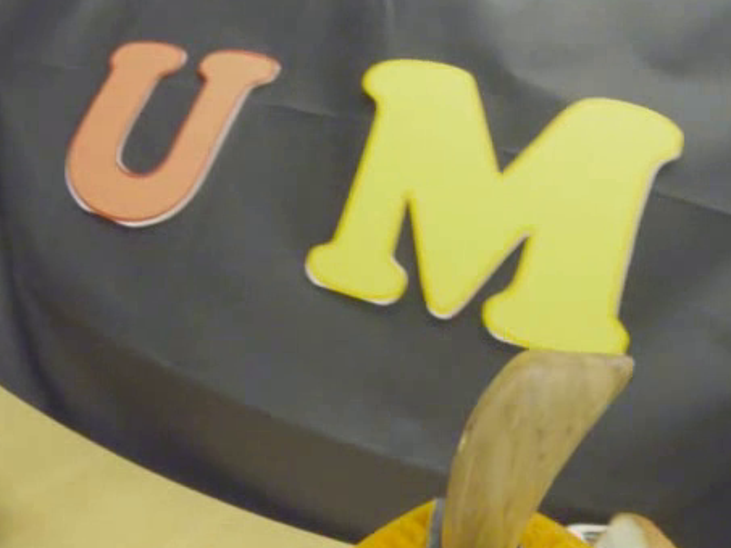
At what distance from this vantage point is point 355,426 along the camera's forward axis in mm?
544

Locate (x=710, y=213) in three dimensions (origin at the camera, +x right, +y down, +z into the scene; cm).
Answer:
(34.0, -7.7, 44.8)

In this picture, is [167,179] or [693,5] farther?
[167,179]

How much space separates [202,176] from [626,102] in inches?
20.19

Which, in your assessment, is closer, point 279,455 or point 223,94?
point 279,455

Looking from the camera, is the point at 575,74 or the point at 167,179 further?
the point at 167,179

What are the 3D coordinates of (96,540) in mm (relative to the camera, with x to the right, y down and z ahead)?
(-304, 303, 440)

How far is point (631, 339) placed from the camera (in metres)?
0.461

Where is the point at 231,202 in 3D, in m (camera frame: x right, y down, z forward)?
(-0.165, -0.101, 0.632)

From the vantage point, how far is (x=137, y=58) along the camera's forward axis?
738mm

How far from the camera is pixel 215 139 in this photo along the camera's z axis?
0.658 meters

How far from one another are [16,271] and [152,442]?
409mm

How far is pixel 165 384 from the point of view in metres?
0.625

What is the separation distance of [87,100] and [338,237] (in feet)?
1.803

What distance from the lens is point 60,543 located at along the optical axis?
16.13 inches

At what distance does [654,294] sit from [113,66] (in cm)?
87.0

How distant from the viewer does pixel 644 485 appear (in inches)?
17.42

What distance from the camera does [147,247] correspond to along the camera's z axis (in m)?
0.659

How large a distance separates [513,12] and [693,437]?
58.4 cm

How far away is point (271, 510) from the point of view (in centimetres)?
58.4

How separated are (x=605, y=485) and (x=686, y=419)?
0.370 ft
